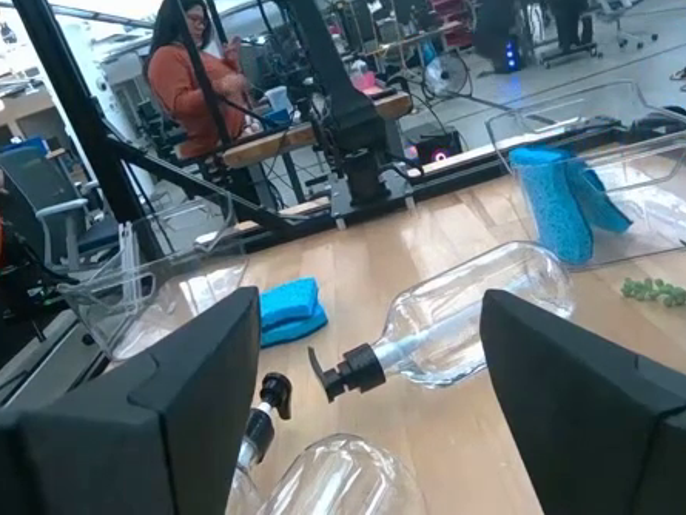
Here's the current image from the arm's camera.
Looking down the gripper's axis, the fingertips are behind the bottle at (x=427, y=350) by 8.1 in.
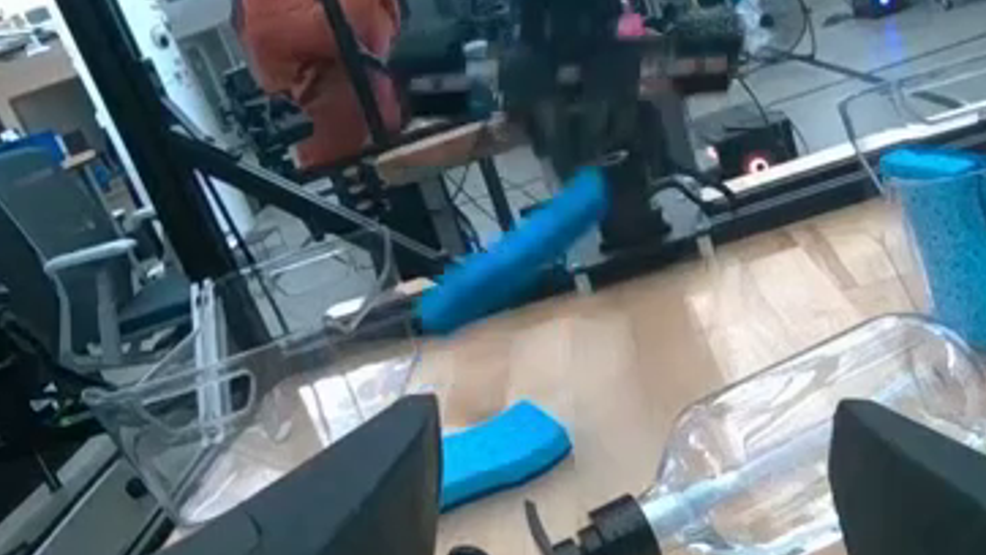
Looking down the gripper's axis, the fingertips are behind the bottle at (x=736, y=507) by 8.1 in.
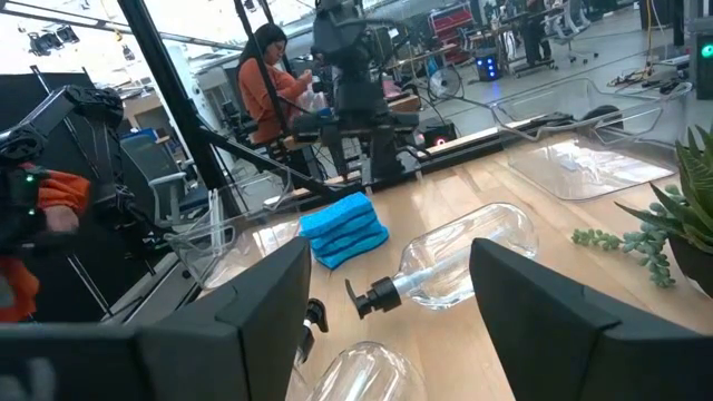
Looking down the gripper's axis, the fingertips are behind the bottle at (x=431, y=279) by 8.3 in.
